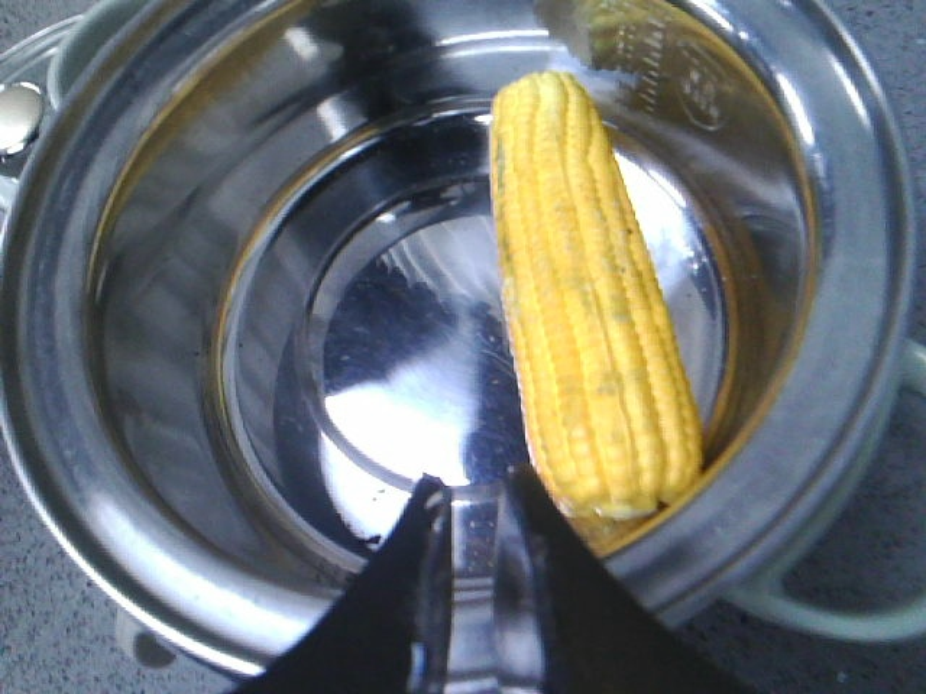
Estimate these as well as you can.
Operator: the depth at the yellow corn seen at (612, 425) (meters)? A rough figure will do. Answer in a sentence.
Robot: The distance from the camera to the yellow corn seen at (612, 425) is 0.17 meters.
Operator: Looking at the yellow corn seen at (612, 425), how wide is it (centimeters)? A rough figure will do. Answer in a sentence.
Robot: From the image, the width of the yellow corn seen at (612, 425) is estimated at 4 centimeters.
